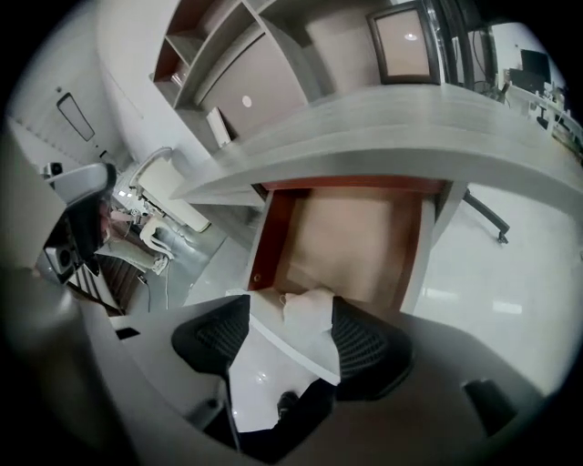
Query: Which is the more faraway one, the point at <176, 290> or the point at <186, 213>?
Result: The point at <186, 213>.
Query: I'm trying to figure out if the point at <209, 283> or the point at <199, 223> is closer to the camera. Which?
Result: The point at <209, 283>.
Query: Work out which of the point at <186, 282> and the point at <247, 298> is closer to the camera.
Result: The point at <247, 298>.
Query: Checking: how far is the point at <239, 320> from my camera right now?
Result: ~73mm.
